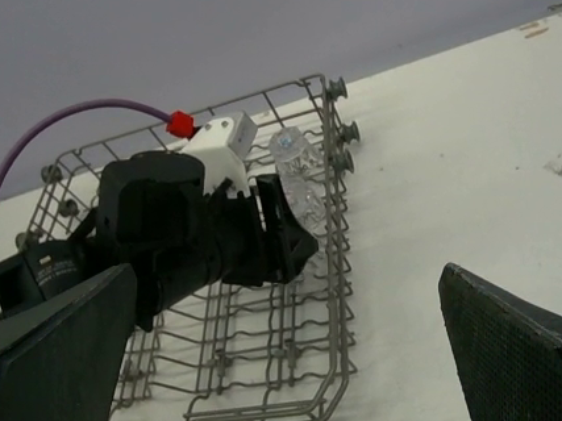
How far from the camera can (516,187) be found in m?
0.57

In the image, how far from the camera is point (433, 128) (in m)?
0.66

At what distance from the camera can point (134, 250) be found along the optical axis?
1.124ft

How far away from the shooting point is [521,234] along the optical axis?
0.53 meters

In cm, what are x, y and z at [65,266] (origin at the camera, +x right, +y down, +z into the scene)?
(-14.3, 3.7, 34.5)

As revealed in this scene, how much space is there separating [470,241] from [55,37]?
0.63 m

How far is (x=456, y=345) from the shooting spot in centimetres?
13.6

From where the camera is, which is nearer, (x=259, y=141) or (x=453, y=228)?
(x=453, y=228)

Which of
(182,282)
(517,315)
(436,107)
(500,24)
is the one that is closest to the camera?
(517,315)

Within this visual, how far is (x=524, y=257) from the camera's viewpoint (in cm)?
51.7

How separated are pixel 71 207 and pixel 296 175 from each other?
39.7 cm

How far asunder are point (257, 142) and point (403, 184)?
0.817 feet

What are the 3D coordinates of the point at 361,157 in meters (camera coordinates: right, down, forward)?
(0.106, -0.071, 0.683)

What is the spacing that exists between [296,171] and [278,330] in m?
0.20

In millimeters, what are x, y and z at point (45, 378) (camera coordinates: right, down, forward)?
(-44, 31, 96)

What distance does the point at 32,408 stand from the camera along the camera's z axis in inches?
3.60

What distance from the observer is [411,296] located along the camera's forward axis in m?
0.54

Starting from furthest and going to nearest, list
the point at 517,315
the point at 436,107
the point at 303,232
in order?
the point at 436,107 > the point at 303,232 > the point at 517,315

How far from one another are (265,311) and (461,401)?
0.23 meters

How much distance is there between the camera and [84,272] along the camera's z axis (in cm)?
35.2

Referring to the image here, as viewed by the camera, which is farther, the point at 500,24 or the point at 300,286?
the point at 500,24

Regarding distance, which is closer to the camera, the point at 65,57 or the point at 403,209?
the point at 403,209

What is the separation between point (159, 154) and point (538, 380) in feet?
1.03
